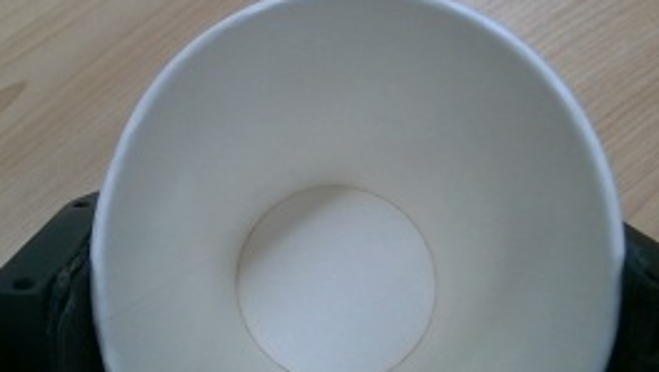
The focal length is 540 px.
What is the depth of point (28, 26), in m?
0.178
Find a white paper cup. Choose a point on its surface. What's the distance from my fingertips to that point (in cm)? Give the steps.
Where the fingertips would meet: pixel (315, 251), depth ≈ 11.4 cm
White paper cup: pixel (360, 223), depth ≈ 13.6 cm
Ahead = object depth - fingertip depth = 13.6 - 11.4 = 2.2 cm
Right of the fingertips ≈ 1.3 cm
Down from the fingertips ≈ -0.5 cm
Straight-line distance = √(ahead² + right² + down²) = √(2.2² + 1.3² + (-0.5)²) = 2.6 cm
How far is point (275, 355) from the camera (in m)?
0.129
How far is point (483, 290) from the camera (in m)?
0.100
